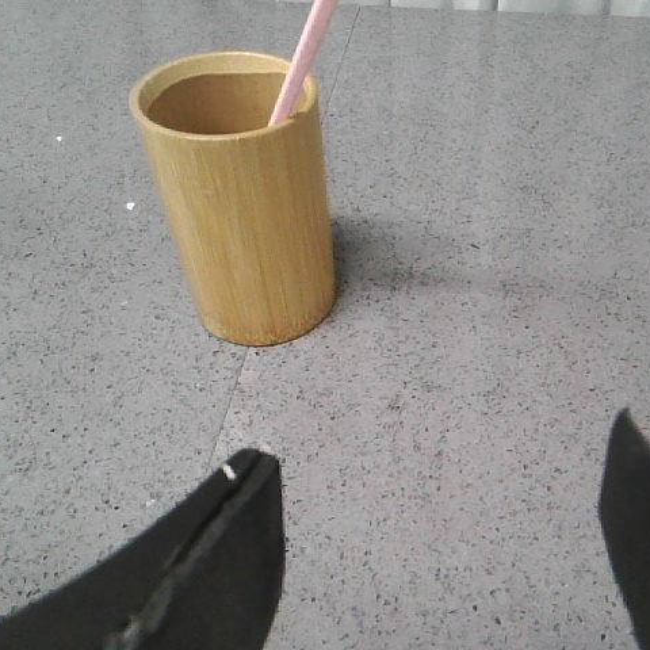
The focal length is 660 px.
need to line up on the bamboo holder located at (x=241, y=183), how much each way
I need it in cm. left by 8.5; up by 2.0
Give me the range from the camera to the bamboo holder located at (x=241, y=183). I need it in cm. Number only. 29.2
